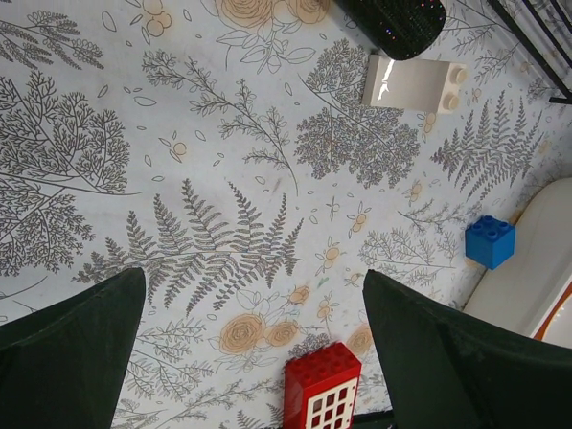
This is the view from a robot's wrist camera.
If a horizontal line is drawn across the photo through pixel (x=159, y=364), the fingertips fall above it.
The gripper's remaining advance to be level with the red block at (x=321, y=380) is 29 mm.
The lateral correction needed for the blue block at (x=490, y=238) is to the right.
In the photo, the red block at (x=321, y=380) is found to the right of the gripper.
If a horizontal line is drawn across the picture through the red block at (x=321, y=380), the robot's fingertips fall above it.
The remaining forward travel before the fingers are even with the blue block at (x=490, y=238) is 148 mm.
